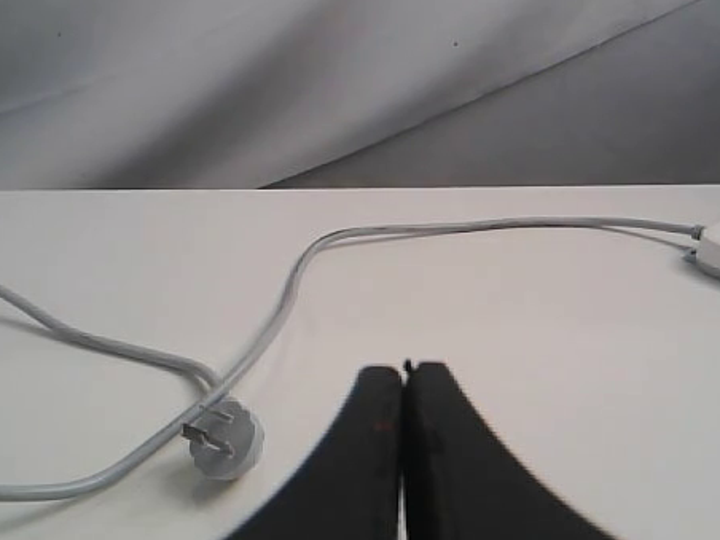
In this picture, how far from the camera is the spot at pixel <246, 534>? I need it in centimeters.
roughly 7.1 centimeters
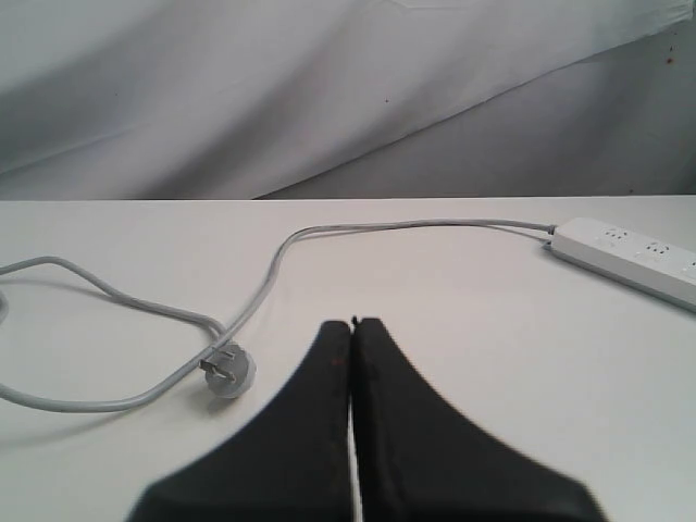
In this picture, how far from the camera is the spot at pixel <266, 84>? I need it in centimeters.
roughly 94.8 centimeters
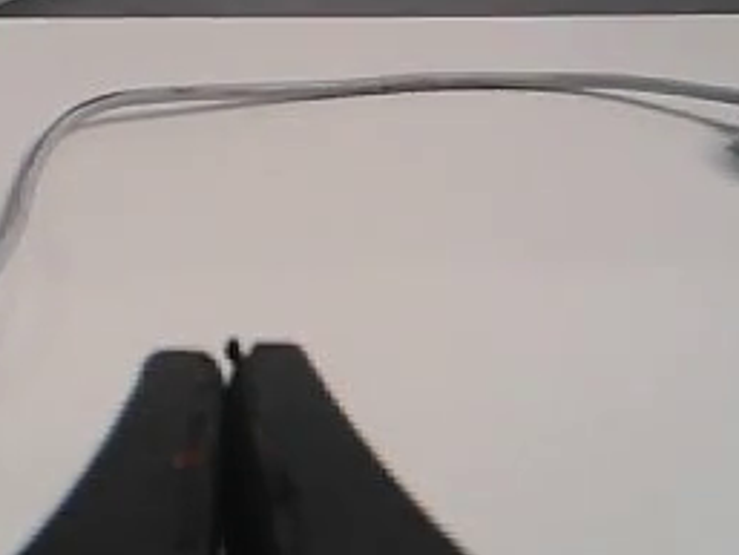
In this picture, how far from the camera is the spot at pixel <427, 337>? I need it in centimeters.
roughly 48.7 centimeters
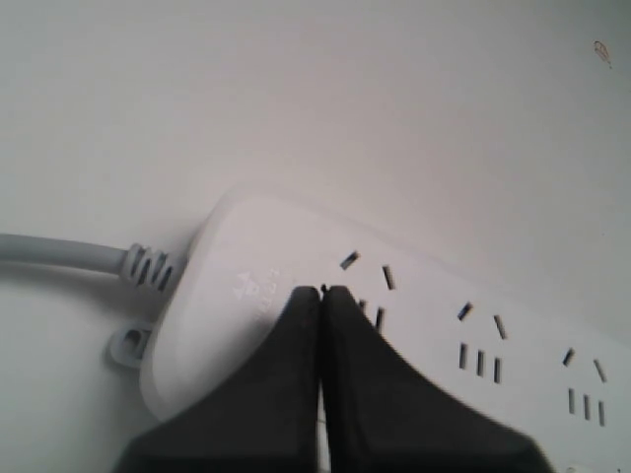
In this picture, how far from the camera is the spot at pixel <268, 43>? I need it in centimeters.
roughly 21.9 centimeters
